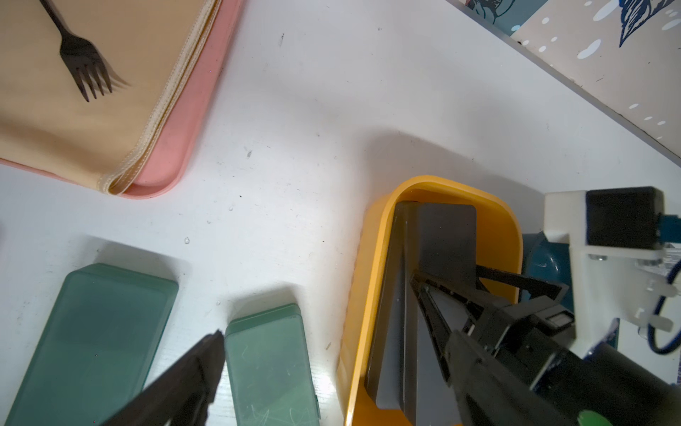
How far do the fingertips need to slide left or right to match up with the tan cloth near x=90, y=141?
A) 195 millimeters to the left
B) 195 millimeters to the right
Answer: A
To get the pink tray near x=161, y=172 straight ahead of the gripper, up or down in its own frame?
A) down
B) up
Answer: B
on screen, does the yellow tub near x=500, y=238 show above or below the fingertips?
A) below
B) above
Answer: B
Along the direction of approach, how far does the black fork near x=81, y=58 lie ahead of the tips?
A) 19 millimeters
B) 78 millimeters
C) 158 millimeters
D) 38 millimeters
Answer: C
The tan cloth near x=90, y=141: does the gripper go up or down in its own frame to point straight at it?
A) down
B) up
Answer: B
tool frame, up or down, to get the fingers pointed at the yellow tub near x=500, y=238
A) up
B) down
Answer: B
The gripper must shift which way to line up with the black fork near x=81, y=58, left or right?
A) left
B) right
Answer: A
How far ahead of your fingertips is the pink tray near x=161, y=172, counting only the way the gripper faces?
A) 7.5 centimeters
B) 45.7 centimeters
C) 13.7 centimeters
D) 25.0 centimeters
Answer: C
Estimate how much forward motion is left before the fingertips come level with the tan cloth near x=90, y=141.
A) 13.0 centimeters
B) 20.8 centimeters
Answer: A
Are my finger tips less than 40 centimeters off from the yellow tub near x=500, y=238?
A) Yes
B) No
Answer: A
